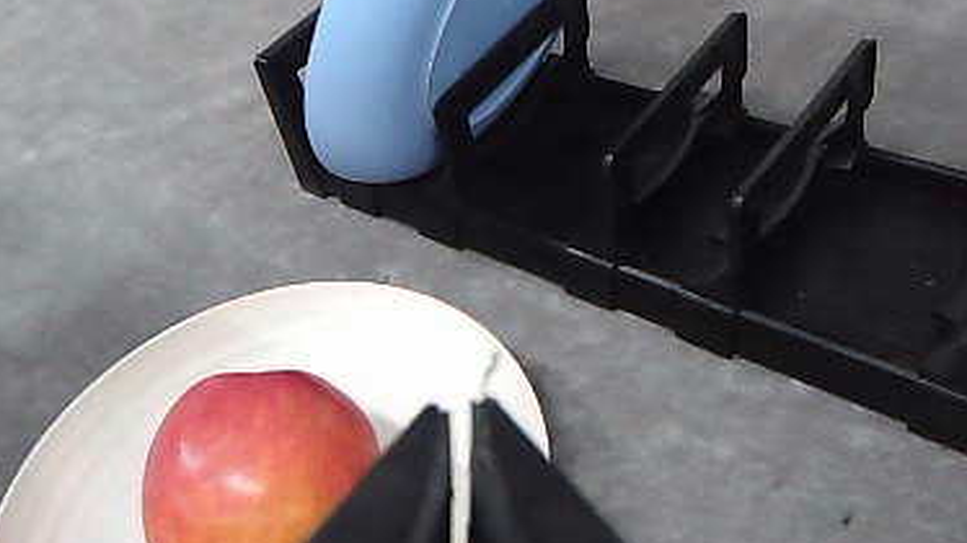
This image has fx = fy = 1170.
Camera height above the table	35 centimetres.
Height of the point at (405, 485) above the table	28 centimetres.
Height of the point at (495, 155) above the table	2 centimetres.
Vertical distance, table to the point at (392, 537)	28 centimetres.
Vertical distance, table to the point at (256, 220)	0 centimetres.
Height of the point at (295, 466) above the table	6 centimetres.
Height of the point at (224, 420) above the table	7 centimetres.
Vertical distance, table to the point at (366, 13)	14 centimetres.
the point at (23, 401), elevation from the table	0 centimetres.
